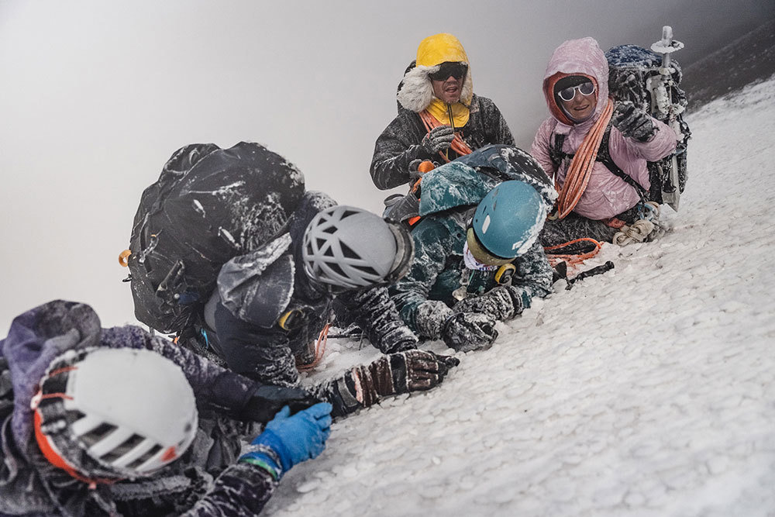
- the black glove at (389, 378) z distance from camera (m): 1.87
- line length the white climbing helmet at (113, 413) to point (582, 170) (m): 1.83
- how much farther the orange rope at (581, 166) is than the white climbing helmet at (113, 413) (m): 1.41
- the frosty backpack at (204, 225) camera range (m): 1.85
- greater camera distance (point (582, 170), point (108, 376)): point (582, 170)
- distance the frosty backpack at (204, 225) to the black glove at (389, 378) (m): 0.53
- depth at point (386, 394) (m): 1.87
